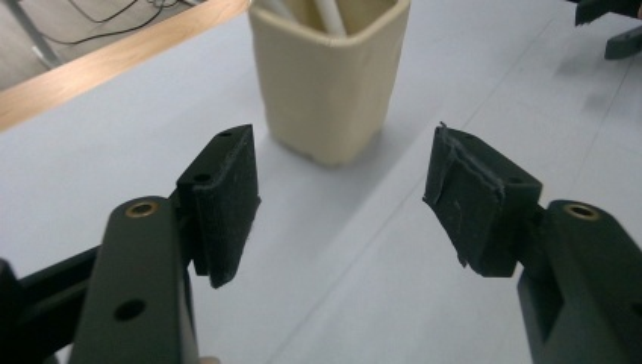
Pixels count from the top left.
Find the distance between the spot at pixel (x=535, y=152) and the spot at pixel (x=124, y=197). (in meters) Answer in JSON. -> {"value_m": 0.325}
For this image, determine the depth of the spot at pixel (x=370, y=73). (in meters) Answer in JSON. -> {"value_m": 0.195}
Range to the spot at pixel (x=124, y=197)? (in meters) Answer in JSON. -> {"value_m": 0.241}
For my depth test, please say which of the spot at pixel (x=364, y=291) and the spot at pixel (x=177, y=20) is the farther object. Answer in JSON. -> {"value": "spot at pixel (x=177, y=20)"}
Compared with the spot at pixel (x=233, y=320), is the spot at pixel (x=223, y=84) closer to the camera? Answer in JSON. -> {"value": false}
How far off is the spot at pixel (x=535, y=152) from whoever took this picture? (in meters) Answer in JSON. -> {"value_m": 0.269}
